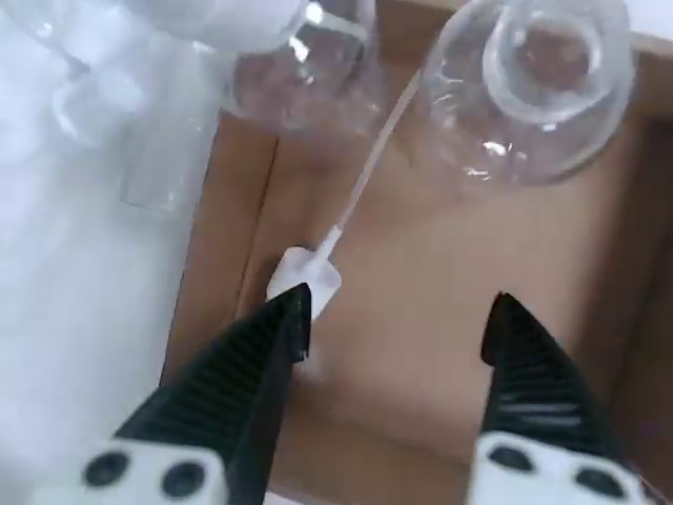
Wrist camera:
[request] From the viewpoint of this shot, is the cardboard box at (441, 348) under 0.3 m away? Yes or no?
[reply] Yes
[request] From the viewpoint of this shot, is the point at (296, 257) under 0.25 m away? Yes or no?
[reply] Yes
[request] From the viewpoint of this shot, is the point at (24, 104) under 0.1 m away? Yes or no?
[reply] No
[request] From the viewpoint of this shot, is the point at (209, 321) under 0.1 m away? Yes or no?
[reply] No
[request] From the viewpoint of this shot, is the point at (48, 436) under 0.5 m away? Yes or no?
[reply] Yes
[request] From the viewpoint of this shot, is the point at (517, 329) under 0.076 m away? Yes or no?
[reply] No
